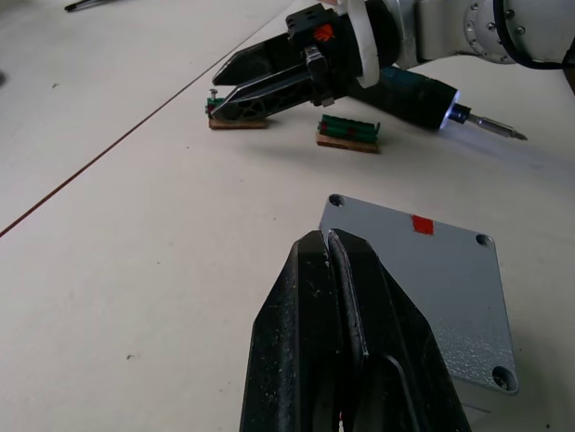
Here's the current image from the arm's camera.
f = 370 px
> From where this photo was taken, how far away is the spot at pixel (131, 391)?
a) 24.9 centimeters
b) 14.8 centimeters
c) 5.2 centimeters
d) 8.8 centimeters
b
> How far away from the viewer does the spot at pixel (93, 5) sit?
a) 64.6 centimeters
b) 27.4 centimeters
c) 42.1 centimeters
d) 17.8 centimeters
c
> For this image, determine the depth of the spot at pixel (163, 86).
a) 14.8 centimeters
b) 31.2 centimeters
b
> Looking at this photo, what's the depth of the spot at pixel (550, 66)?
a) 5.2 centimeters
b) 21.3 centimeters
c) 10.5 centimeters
b
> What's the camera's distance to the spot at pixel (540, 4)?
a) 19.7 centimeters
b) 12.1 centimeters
a
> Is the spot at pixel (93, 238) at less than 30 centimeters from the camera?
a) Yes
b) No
a
